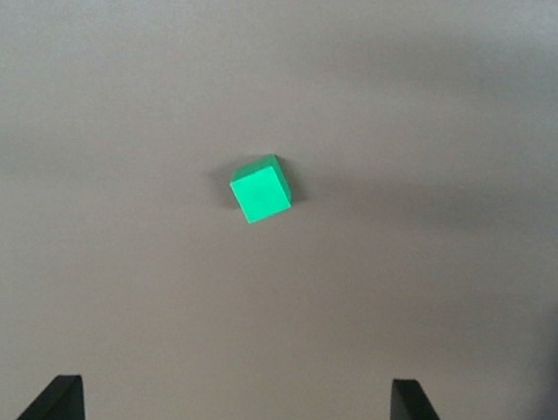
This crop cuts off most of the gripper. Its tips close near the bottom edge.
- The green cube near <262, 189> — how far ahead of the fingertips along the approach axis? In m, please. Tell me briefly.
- About 0.219 metres.
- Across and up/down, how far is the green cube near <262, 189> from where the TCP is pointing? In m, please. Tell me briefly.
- Shift 0.004 metres right and 0.061 metres up.
